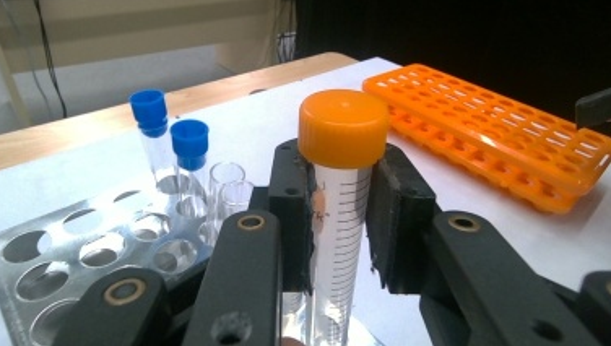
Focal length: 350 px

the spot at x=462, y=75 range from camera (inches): 45
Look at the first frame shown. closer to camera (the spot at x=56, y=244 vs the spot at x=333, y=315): spot at x=333, y=315
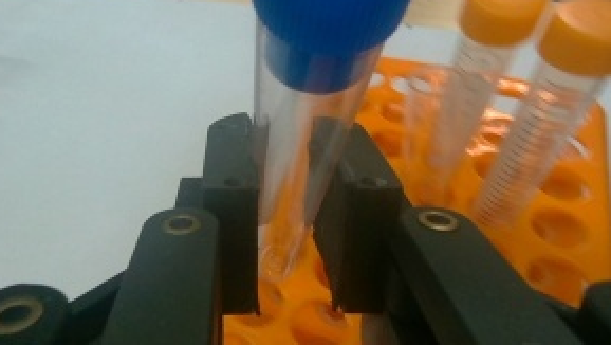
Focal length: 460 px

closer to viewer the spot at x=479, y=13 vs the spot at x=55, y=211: spot at x=479, y=13
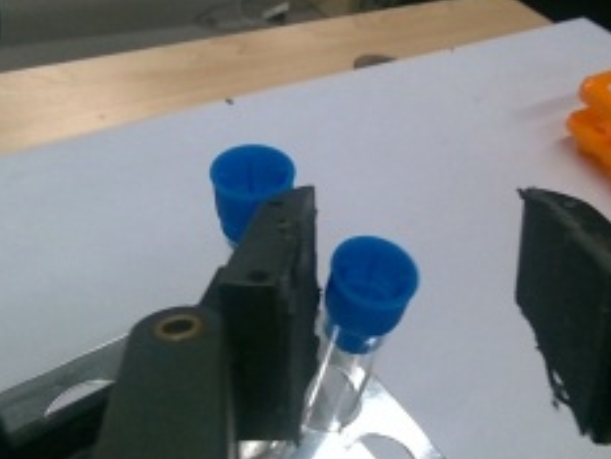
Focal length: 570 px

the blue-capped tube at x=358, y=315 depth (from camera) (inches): 3
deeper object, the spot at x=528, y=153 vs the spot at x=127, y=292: spot at x=528, y=153
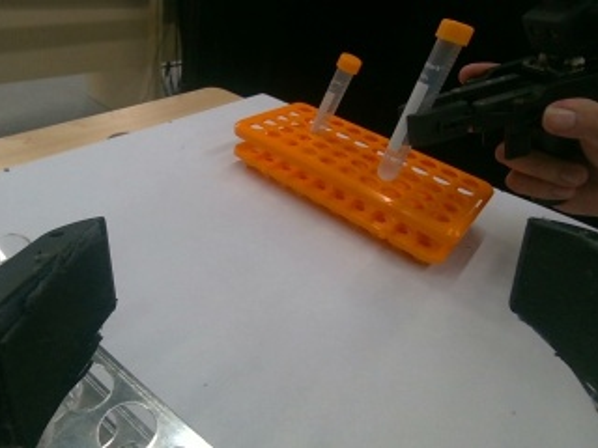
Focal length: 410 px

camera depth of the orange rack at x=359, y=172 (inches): 15
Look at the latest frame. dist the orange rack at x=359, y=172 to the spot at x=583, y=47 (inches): 7
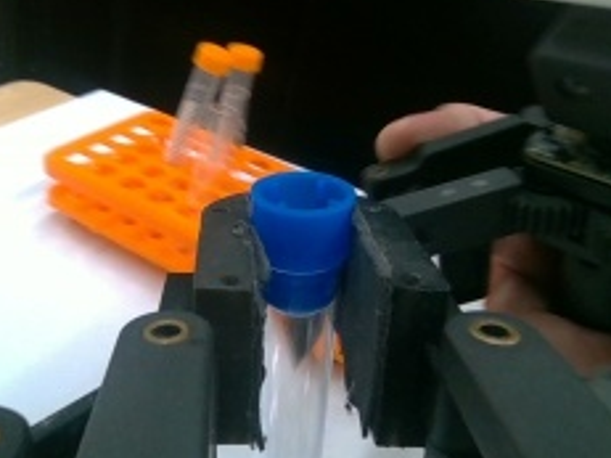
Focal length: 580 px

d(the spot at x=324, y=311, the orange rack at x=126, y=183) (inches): 11
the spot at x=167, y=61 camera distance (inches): 50
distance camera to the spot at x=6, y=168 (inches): 16
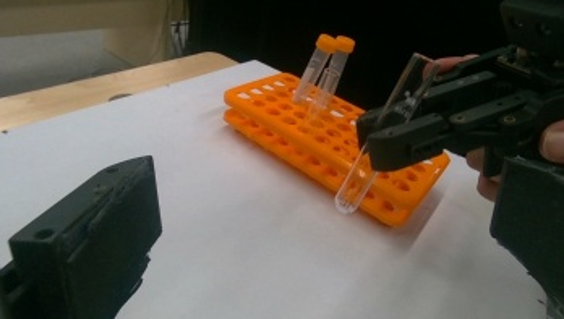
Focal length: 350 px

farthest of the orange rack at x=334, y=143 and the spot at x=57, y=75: spot at x=57, y=75
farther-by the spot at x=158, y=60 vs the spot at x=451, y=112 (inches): 63
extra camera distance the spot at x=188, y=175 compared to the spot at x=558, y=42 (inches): 7
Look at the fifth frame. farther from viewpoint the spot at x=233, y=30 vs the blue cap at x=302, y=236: spot at x=233, y=30
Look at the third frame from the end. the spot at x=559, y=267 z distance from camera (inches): 3
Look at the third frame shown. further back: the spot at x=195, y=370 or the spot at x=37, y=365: spot at x=37, y=365
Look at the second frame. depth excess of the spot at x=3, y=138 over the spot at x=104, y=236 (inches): 2
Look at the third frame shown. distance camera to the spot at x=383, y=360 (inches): 9
